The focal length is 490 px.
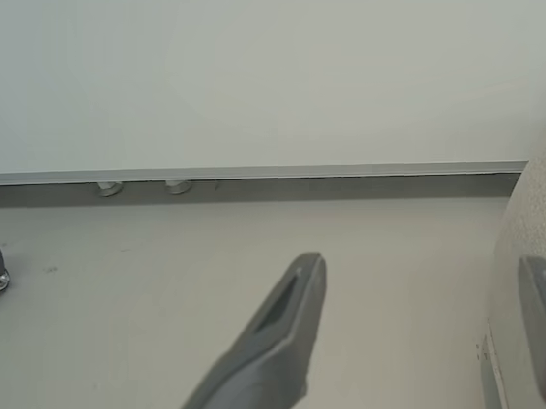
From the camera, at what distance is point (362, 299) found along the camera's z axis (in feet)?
1.765

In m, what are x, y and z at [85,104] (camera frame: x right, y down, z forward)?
(-0.203, -0.111, 0.615)

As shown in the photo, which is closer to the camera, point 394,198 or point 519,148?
point 519,148

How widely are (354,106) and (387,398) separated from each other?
1.053 ft

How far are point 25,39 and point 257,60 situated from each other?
0.235m

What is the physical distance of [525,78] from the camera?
49.3cm

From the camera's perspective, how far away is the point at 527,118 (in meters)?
0.522

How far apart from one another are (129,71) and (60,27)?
7.1cm

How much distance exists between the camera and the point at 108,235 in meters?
0.700

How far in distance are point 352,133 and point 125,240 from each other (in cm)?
32.6

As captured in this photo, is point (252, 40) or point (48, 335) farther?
point (48, 335)

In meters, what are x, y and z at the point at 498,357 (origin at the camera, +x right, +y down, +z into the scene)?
(0.165, 0.115, 0.327)

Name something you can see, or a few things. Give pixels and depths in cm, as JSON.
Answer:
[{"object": "wall", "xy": [217, 24], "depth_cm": 52.4}]

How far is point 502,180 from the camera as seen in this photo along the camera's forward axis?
63.3 centimetres

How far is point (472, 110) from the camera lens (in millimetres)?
530

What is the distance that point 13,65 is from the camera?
59.7 centimetres

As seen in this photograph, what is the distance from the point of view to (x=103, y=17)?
1.779 feet

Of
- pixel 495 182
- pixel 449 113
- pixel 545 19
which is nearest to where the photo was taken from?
pixel 545 19
